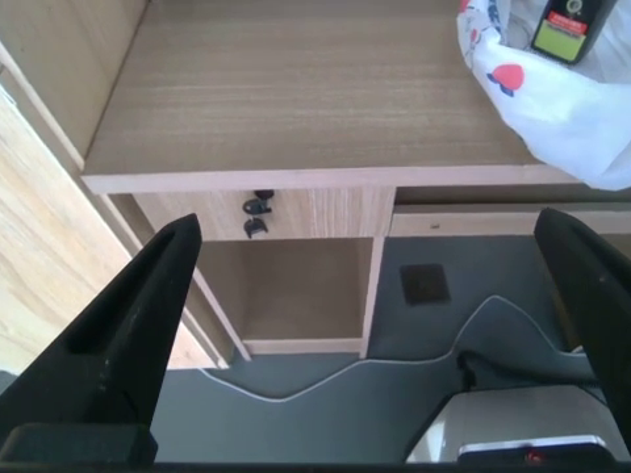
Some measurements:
Q1. Give the depth of the point at (384, 355) relative to the camera.
a) 414 millimeters
b) 652 millimeters
c) 1029 millimeters
A1. c)

Q2. which is deeper the point at (349, 221) or the point at (414, 347)
a) the point at (414, 347)
b) the point at (349, 221)
A2. a)

Q3. What distance is the point at (62, 96) from the camera at?
a) 1183 millimeters
b) 412 millimeters
c) 698 millimeters
d) 2004 millimeters
A3. b)

Q4. What depth does the camera see the point at (630, 62) at?
a) 836 millimeters
b) 1447 millimeters
c) 483 millimeters
A4. c)

Q5. closer one? the point at (544, 103) / the point at (280, 414)
a) the point at (544, 103)
b) the point at (280, 414)
A5. a)

Q6. Could you work out the distance between the point at (544, 103) and the point at (384, 355)?
a) 773 millimeters
b) 1436 millimeters
A6. a)

